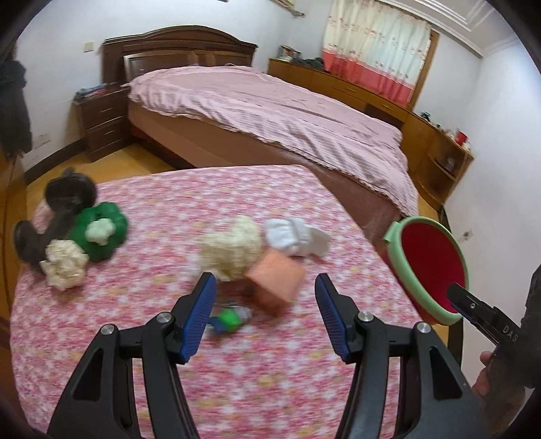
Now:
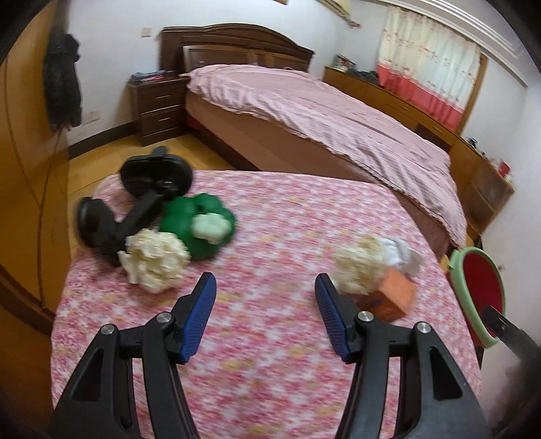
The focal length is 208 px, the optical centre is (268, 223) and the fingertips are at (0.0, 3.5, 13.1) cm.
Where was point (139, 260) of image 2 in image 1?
[51, 265]
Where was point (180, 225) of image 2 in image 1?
[79, 233]
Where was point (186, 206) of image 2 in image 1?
[88, 215]
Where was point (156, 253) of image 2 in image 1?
[57, 257]
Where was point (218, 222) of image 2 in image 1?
[105, 225]
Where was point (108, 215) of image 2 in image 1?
[33, 233]
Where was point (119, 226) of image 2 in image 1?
[40, 240]
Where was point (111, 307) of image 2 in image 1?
[41, 307]
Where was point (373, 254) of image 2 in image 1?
[230, 237]
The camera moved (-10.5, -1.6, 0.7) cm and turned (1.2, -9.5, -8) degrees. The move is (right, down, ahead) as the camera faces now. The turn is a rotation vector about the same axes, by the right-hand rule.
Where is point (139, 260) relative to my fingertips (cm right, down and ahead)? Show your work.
Same point in image 1: (51, 265)
Lens distortion: too large to triangulate
Estimated depth ≈ 16.2 cm
Right of the camera ≈ -11.8 cm
Down from the camera ≈ 3.4 cm
From the fingertips = (right, down, depth) − fingertips = (-11.8, 3.4, 16.2) − (0.0, 3.5, 13.1) = (-11.8, -0.1, 3.1) cm
Would closing now pinch that exact spot? no
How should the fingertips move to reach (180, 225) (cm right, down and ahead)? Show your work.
Same point in image 1: (79, 233)
Lens distortion: too large to triangulate
Estimated depth ≈ 20.7 cm
Right of the camera ≈ -9.3 cm
Down from the camera ≈ 0.3 cm
From the fingertips = (right, down, depth) − fingertips = (-9.3, 0.3, 20.7) − (0.0, 3.5, 13.1) = (-9.3, -3.2, 7.6) cm
Would closing now pinch that exact spot? no
